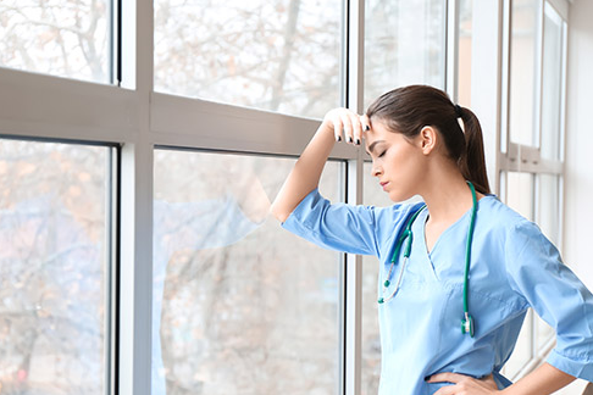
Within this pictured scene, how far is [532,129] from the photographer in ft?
13.8

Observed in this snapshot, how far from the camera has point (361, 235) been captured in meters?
1.45

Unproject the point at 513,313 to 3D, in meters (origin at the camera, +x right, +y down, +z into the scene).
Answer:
(0.35, 0.19, 1.25)

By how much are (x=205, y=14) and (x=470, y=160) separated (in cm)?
52

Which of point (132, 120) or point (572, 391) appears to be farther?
point (572, 391)

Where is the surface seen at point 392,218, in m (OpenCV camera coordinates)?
(0.18, 0.04, 1.44)

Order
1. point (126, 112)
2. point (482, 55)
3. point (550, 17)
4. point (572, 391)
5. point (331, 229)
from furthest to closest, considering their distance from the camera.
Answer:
point (550, 17)
point (572, 391)
point (482, 55)
point (331, 229)
point (126, 112)

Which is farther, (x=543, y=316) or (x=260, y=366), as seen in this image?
(x=260, y=366)

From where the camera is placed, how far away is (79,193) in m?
1.01

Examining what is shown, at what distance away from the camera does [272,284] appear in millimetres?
1536

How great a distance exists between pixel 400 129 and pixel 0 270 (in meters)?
0.69

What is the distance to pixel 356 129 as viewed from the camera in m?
1.31

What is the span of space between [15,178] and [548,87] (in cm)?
430

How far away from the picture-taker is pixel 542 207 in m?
4.55

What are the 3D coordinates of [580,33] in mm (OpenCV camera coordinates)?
(1877, -1086, 5166)

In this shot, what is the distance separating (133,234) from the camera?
1.05 metres

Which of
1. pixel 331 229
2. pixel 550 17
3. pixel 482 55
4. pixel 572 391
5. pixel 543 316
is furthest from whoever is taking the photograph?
pixel 550 17

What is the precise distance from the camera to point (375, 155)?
4.39ft

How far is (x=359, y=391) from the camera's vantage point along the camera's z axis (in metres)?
1.82

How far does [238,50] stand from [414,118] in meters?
0.35

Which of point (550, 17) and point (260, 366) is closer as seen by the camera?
point (260, 366)

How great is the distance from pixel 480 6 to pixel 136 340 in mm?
2141

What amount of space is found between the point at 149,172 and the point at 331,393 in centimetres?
90
